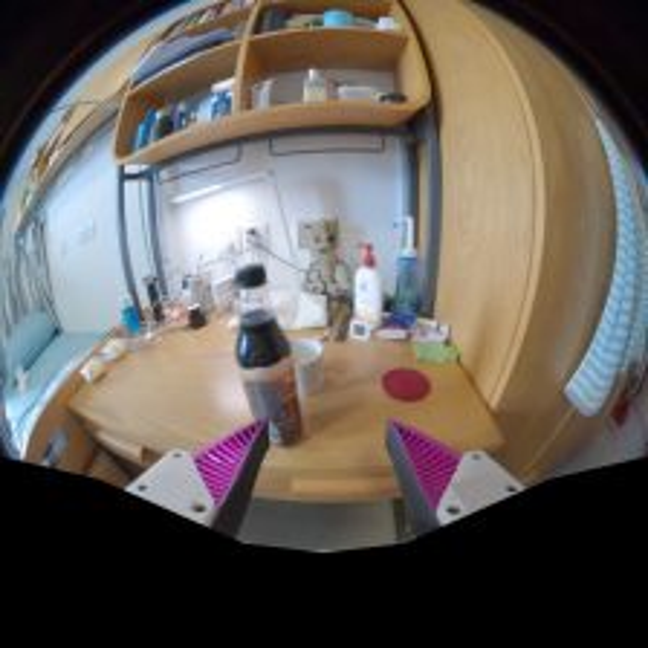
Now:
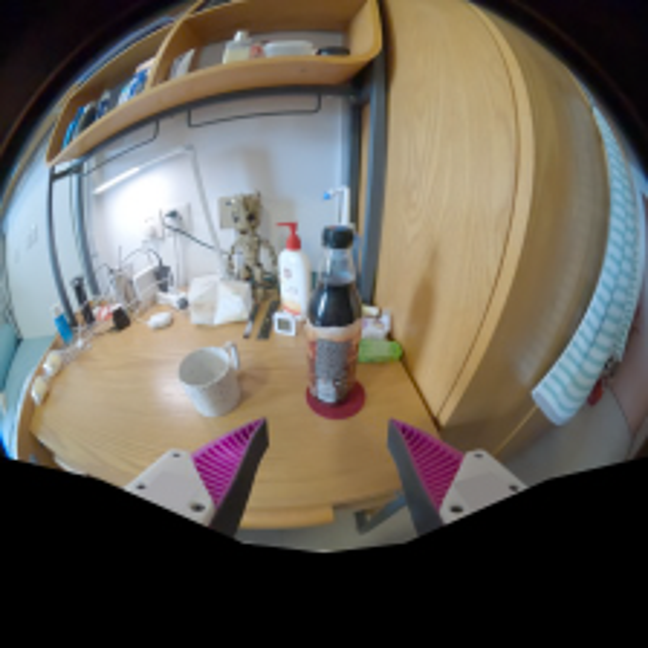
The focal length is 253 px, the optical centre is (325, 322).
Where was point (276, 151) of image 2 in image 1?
[347, 182]
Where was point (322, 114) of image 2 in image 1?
[386, 152]
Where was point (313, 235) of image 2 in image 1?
[380, 259]
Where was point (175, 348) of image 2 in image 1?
hidden
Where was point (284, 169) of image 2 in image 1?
[355, 198]
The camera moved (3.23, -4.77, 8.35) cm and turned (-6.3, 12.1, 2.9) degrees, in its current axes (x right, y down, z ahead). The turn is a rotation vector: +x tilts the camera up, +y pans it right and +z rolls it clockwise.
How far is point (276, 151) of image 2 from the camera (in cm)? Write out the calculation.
Match in image 1: (347, 182)
Lens distortion: too large to triangulate
Estimated depth: about 53.1 cm
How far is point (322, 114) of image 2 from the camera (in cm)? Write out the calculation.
Match in image 1: (386, 152)
Lens distortion: too large to triangulate
Estimated depth: about 48.4 cm
